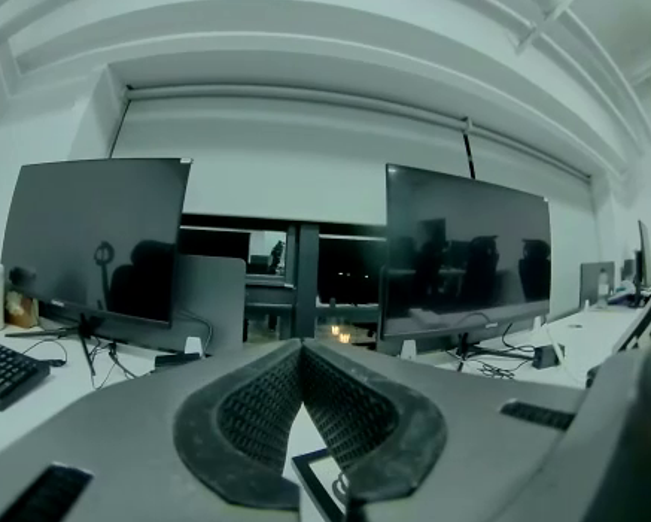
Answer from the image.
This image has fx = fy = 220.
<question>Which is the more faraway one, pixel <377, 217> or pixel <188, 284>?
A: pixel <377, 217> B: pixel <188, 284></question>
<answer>A</answer>
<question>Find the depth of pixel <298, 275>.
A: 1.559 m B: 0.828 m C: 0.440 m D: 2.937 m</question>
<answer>B</answer>
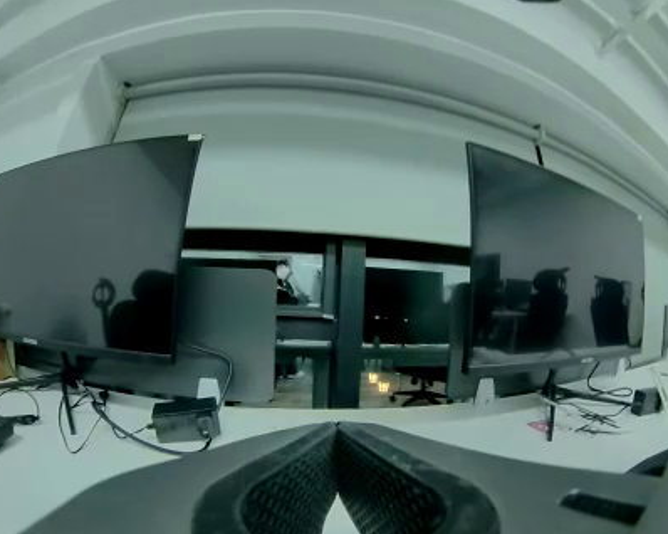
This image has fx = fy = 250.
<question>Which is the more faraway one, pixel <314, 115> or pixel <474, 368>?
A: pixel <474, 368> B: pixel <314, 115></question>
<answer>B</answer>
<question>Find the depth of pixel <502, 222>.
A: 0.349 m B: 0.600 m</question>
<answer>A</answer>
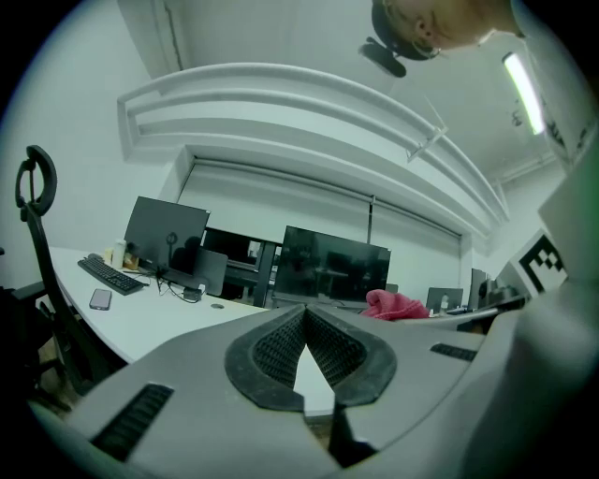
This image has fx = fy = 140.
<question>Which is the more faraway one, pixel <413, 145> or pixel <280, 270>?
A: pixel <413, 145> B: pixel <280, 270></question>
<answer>A</answer>
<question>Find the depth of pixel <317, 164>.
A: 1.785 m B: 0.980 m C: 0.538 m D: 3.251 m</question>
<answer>B</answer>
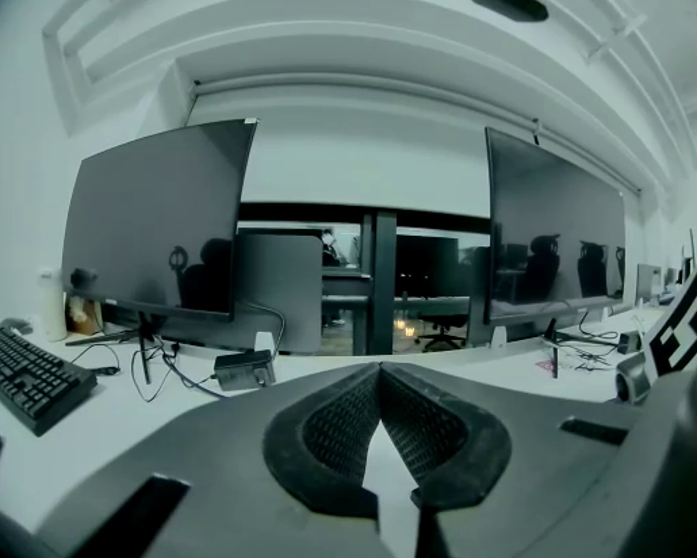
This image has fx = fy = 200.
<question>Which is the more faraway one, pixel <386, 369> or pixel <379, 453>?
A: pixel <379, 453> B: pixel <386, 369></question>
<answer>A</answer>
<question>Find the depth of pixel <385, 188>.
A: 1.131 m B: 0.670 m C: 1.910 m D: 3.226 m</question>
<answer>B</answer>
